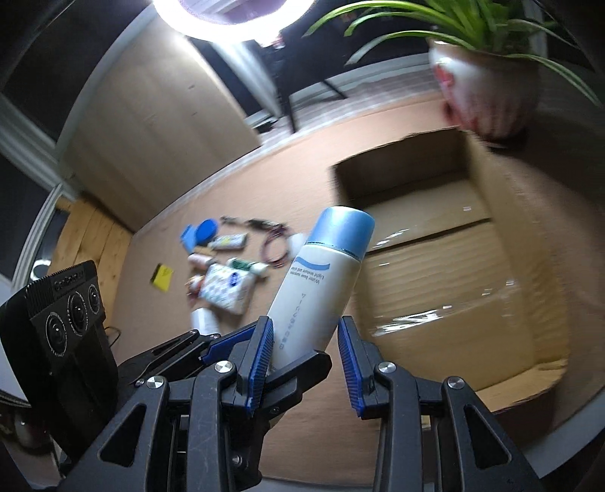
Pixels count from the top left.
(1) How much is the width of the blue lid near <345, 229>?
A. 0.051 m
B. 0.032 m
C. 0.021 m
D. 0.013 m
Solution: B
